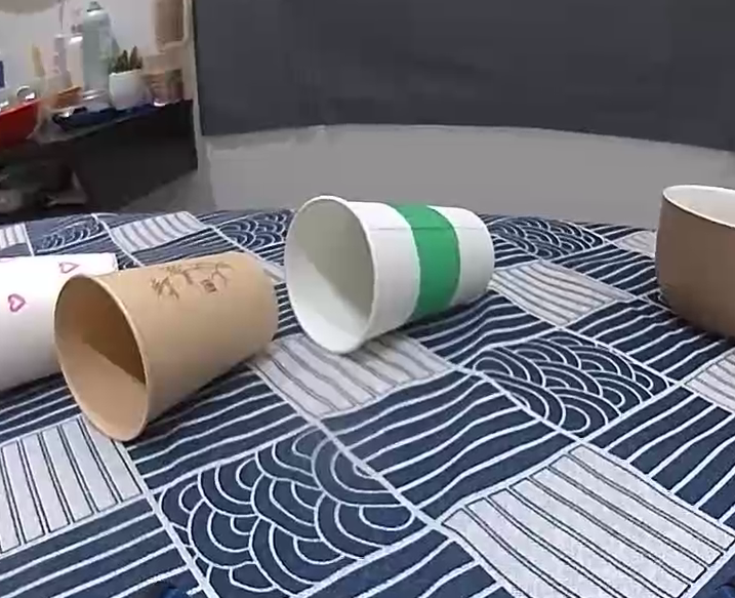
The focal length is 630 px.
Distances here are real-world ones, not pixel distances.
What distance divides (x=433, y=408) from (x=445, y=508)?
2.44 inches

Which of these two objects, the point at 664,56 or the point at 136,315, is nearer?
the point at 136,315

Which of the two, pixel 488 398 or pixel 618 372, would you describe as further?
pixel 618 372

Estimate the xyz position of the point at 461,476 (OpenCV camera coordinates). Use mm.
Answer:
(33, 62, 215)

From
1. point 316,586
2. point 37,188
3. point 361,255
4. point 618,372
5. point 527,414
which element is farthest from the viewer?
point 37,188

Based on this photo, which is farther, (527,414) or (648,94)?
(648,94)

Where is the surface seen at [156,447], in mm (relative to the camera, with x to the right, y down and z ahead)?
(-87, 57, 242)

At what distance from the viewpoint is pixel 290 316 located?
1.134 ft

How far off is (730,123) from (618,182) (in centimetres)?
21.6

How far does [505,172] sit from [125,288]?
857 mm

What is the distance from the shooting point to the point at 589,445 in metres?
0.227

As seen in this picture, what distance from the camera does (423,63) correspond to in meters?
0.969

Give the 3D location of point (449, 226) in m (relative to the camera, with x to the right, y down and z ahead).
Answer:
(0.040, -0.037, 0.314)

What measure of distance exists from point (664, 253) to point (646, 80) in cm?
70.0

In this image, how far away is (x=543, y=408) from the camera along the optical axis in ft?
0.834

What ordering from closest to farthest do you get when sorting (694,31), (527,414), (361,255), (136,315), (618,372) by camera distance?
(136,315) → (527,414) → (618,372) → (361,255) → (694,31)

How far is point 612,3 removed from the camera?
85.4 centimetres

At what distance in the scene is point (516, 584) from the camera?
0.168m

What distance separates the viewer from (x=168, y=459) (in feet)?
0.768

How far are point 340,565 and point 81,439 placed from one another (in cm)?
13.7

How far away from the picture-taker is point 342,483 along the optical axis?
8.53 inches

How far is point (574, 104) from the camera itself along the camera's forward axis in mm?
929

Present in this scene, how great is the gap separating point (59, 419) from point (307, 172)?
2.873 feet
